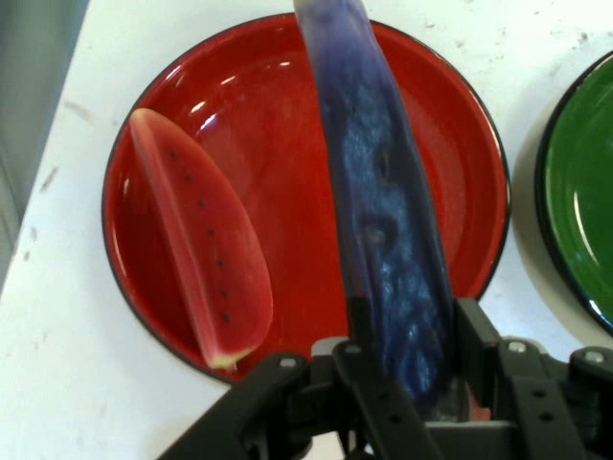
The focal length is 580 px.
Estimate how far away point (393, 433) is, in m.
0.10
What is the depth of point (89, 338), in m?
0.37
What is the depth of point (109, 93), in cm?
41.9
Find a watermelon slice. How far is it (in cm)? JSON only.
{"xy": [201, 250], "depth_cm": 30.2}
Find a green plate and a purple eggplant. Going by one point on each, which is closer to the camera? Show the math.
Green plate: pixel (585, 183), depth ≈ 36.4 cm
Purple eggplant: pixel (383, 211), depth ≈ 17.8 cm
Depths: 17.8 < 36.4
Answer: purple eggplant
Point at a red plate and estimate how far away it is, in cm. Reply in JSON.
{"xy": [287, 145], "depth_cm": 39.2}
